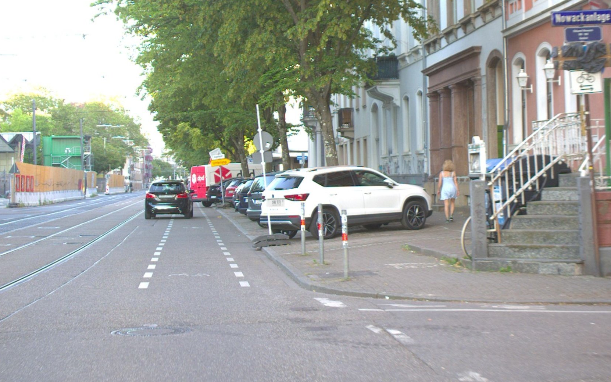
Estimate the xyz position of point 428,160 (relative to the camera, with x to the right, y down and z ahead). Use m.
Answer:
(4.43, -1.08, 45.23)

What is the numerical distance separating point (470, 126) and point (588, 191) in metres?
20.5

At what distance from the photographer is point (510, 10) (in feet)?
108

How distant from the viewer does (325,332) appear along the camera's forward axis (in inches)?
481

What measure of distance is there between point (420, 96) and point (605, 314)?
33699mm

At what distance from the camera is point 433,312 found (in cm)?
1343

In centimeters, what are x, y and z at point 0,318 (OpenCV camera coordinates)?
(-331, 138, 1366)

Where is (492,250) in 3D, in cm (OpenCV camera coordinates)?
(259, 82, 1749)

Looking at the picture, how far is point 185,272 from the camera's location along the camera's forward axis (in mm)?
20148

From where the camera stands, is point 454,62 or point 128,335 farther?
point 454,62

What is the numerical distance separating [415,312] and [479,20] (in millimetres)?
23852

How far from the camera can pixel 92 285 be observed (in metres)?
17.8

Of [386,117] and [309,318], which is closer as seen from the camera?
[309,318]

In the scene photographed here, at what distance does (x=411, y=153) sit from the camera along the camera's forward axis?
48.9 metres

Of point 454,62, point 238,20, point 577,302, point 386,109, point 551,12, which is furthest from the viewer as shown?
point 386,109

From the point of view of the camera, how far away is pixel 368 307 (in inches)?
557

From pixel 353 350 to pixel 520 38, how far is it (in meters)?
22.6

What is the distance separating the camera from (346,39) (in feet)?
101

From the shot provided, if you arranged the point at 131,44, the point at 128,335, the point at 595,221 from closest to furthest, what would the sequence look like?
the point at 128,335 → the point at 595,221 → the point at 131,44

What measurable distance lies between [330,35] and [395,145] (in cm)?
2150

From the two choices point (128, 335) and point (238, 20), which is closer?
point (128, 335)

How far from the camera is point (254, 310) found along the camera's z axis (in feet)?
46.5

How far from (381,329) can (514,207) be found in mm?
6021
